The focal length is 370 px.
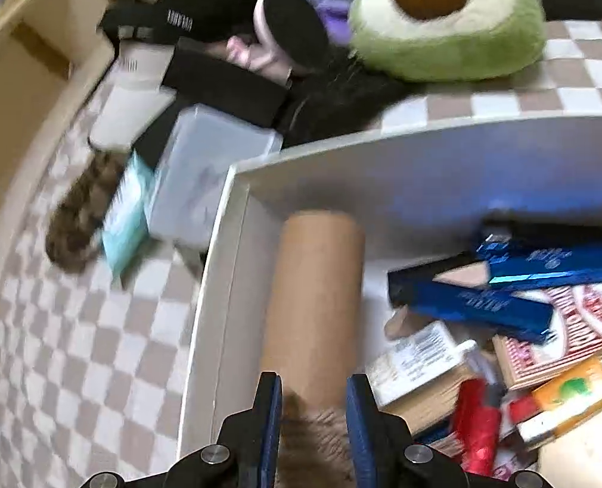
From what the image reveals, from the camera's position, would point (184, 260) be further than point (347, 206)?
Yes

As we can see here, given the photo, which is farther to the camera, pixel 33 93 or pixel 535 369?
pixel 33 93

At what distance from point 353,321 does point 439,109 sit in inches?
8.44

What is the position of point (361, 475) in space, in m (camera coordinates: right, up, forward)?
(0.015, -0.057, 0.078)

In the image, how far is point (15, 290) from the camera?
0.441 m

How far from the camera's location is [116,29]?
34.6cm

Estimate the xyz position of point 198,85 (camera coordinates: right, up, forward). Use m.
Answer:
(-0.080, 0.127, 0.265)

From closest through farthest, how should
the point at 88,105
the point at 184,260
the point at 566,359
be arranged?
the point at 566,359
the point at 184,260
the point at 88,105

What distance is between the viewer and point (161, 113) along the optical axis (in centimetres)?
37.7

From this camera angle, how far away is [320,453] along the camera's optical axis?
0.118 metres

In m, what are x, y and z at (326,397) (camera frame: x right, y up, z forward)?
(0.010, -0.059, 0.132)

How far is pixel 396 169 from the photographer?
0.513 feet

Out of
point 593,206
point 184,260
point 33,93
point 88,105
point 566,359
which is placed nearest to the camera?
point 566,359

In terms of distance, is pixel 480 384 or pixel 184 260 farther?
pixel 184 260

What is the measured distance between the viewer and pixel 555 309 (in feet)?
0.461

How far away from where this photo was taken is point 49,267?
0.418 m

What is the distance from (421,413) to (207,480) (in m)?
0.113

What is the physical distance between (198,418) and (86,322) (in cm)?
28.8

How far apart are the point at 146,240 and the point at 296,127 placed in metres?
0.200

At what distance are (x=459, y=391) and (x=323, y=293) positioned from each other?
75mm

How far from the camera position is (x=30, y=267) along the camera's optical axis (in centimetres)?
44.3

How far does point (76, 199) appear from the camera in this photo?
0.419 meters

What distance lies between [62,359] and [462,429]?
0.394 metres
